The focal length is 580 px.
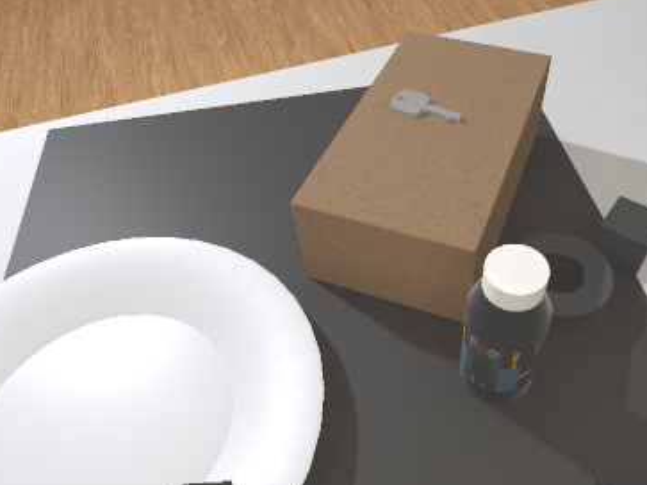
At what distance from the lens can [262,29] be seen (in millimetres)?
2360

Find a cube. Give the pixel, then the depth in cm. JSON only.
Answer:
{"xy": [628, 234], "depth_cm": 34.3}

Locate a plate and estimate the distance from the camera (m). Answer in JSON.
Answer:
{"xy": [82, 419], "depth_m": 0.345}

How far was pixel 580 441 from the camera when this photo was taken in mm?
296

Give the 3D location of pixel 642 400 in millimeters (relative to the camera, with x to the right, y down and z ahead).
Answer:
(181, 89, 305)

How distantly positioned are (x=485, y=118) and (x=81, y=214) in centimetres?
30.5

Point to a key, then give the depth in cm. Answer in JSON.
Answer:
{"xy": [419, 106], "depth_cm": 38.2}

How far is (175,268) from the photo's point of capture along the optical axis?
1.306 feet

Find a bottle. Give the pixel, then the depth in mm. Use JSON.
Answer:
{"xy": [505, 325], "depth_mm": 263}

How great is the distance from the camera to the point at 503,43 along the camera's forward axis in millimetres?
554

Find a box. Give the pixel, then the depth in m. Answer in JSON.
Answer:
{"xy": [423, 175], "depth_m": 0.343}

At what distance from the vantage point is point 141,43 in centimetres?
237.8

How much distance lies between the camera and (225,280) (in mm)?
385

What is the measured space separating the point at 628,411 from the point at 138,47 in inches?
93.94

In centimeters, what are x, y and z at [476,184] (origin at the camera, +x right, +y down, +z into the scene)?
(9.0, -3.4, 33.3)

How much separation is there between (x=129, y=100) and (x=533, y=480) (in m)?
2.09

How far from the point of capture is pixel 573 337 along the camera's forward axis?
13.27 inches

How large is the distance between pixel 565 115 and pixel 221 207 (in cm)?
29.3

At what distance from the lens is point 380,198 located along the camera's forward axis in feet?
1.10
